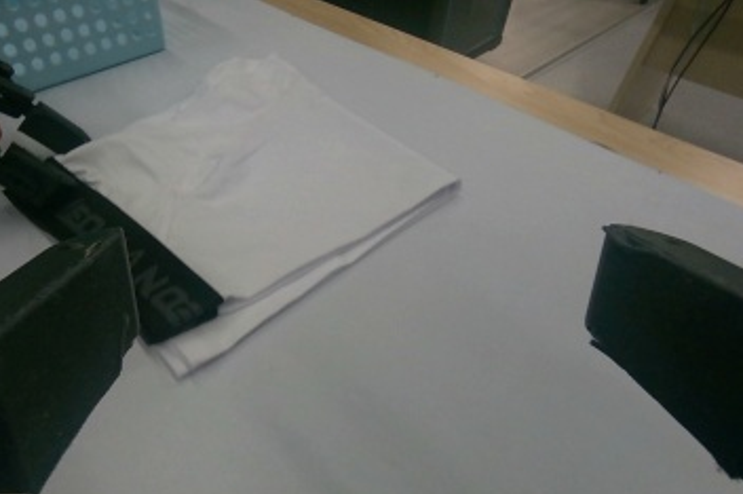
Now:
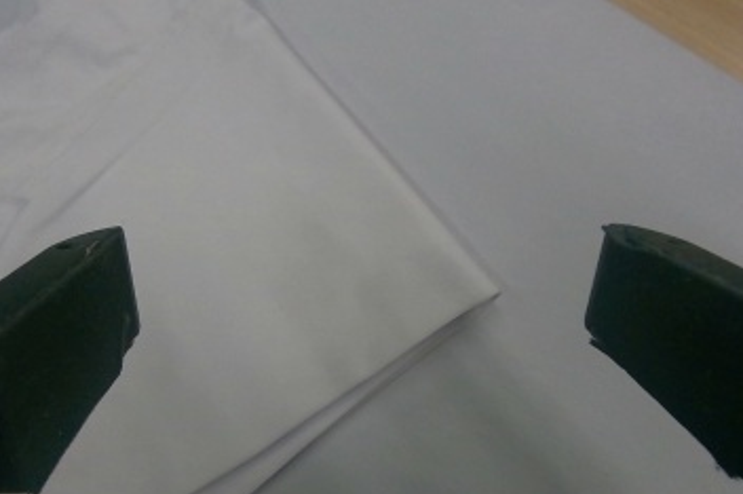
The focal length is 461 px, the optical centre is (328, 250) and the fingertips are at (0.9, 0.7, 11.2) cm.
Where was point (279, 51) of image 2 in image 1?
[339, 107]
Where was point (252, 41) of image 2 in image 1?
[325, 104]
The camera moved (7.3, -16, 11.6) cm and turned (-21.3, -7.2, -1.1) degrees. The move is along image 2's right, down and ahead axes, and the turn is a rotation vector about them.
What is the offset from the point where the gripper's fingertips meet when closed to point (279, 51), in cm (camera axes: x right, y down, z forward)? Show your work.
Match in image 1: (339, 107)
Lens distortion: small
With the camera's turn undone = (339, 107) rotated by (21.3, 7.2, 1.1) degrees = (413, -120)
Parallax in y = -120 - 51 = -171 px
Pixels from centre = -120 - 250 = -370 px
Depth = (focal length * move down - pixels from centre * move ahead) / parallax = (461 * (-16) - (-370) * 11.6) / (-171) = (-7376 - (-4292)) / (-171) = -3084 / (-171) = 18.0 cm
Right of the camera = (x - centre x) * depth / focal length = (279 - 328) * 18.0 / 461 = -1.9 cm
Down from the camera = (y - centre y) * depth / focal length = (51 - 250) * 18.0 / 461 = -7.8 cm
From the fingertips = (right, down, depth) - fingertips = (-1.9, -7.8, 18.0) - (0.9, 0.7, 11.2) = (-2.8, -8.5, 6.8) cm
Between the fingers? no
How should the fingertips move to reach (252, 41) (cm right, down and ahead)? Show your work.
Match in image 1: (325, 104)
Lens distortion: small
With the camera's turn undone = (325, 104) rotated by (21.3, 7.2, 1.1) degrees = (395, -124)
Parallax in y = -124 - 41 = -165 px
Pixels from centre = -124 - 250 = -374 px
Depth = (focal length * move down - pixels from centre * move ahead) / parallax = (461 * (-16) - (-374) * 11.6) / (-165) = (-7376 - (-4338.4)) / (-165) = -3037.6 / (-165) = 18.4 cm
Right of the camera = (x - centre x) * depth / focal length = (252 - 328) * 18.4 / 461 = -3.0 cm
Down from the camera = (y - centre y) * depth / focal length = (41 - 250) * 18.4 / 461 = -8.3 cm
From the fingertips = (right, down, depth) - fingertips = (-3.0, -8.3, 18.4) - (0.9, 0.7, 11.2) = (-3.9, -9.0, 7.2) cm
Between the fingers? no
